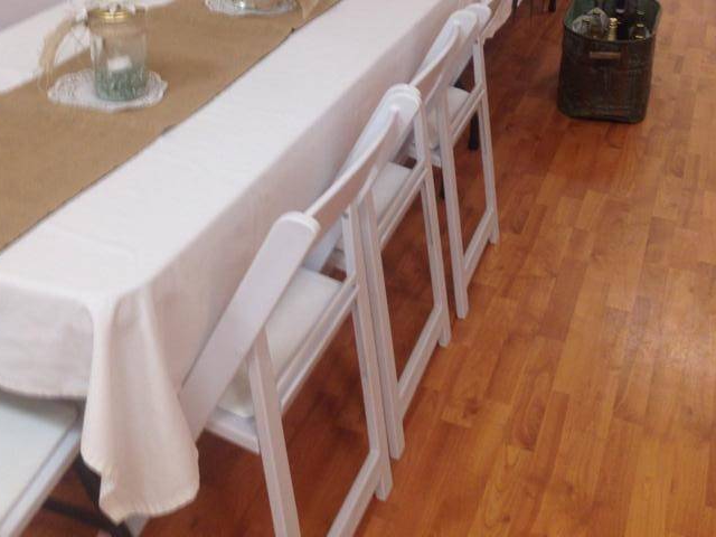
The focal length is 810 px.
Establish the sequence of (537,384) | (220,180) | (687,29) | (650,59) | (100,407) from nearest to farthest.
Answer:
(100,407)
(220,180)
(537,384)
(650,59)
(687,29)

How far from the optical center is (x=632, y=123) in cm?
290

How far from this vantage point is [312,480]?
1602mm

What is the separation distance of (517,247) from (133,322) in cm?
150

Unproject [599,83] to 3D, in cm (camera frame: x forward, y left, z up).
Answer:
(282, -84, 65)

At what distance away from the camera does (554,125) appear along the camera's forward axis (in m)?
2.89

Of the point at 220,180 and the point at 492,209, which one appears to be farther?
the point at 492,209

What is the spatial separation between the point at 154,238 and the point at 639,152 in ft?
6.96

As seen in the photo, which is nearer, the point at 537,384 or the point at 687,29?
the point at 537,384

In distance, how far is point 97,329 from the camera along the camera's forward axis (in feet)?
3.00

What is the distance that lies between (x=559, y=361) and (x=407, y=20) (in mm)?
844

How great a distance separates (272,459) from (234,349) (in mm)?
216

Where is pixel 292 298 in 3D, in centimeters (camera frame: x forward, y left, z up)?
(136, 11, -5)

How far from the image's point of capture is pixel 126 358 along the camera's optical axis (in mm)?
960

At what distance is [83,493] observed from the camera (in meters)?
1.55

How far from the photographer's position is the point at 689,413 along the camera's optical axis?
1.75m

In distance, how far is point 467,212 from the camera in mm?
2389

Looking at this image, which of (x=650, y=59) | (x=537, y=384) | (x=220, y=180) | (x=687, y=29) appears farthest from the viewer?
(x=687, y=29)

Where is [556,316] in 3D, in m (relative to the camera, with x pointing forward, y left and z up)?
(2.01, -0.50, -0.12)

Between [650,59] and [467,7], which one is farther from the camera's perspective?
[650,59]

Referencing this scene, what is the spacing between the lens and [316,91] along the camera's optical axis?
1406mm

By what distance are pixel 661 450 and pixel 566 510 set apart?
0.90 ft

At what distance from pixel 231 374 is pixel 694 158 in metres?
2.13
